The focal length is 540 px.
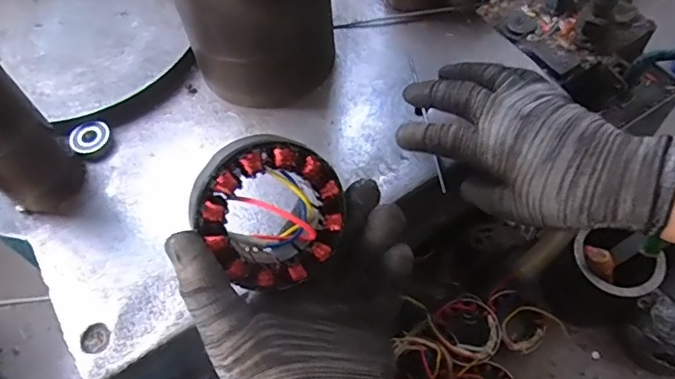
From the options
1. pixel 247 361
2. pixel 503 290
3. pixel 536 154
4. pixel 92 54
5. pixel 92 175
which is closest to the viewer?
pixel 247 361

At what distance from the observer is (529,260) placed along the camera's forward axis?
802 mm

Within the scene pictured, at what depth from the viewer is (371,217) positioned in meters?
0.324

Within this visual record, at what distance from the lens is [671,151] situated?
35.2cm

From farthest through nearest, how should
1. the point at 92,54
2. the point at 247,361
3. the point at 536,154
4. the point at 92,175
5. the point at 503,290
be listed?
the point at 503,290, the point at 92,54, the point at 92,175, the point at 536,154, the point at 247,361

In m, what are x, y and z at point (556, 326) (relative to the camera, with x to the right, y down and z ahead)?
(0.326, 0.204, 0.812)

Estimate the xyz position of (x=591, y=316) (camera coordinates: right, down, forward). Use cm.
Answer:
(37.8, 18.9, 80.9)

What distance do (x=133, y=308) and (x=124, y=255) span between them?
0.049 m

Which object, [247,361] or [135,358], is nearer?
[247,361]

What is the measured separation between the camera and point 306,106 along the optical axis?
19.35 inches

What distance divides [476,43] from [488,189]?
174 mm

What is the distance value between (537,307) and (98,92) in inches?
25.62

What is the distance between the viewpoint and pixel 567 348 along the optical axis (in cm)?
80.5

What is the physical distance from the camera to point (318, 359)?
11.24 inches

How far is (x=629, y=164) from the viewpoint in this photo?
1.163 feet

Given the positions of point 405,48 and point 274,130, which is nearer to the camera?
point 274,130

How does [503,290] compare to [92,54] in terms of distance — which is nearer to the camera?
[92,54]

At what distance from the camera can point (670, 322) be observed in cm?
74.0

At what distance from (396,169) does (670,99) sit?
469mm

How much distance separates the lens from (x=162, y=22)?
536 mm

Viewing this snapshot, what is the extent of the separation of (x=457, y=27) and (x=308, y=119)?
0.600ft

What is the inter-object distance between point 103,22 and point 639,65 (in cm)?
56.7

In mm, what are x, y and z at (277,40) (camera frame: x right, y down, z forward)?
(-50, -122, 441)
